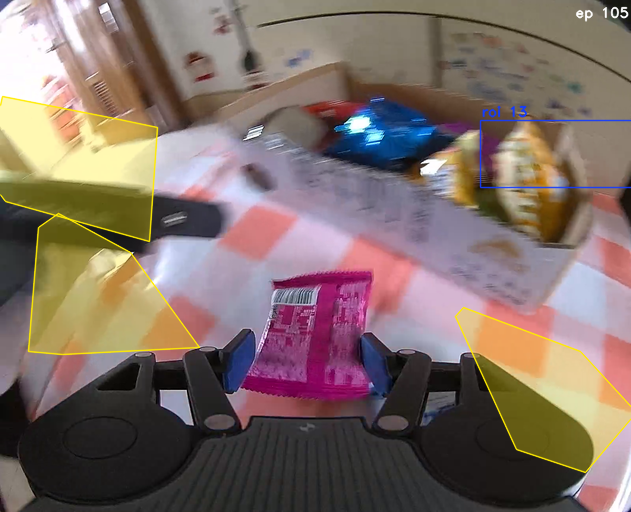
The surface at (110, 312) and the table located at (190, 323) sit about 4 inches from each other.
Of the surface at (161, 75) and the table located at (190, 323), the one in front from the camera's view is the table located at (190, 323).
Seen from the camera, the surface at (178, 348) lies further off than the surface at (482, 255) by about 2 inches.
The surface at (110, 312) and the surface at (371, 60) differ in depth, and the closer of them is the surface at (110, 312).
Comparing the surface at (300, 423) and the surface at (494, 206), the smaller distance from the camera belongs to the surface at (300, 423).
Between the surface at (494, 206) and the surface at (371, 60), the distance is 9 inches.
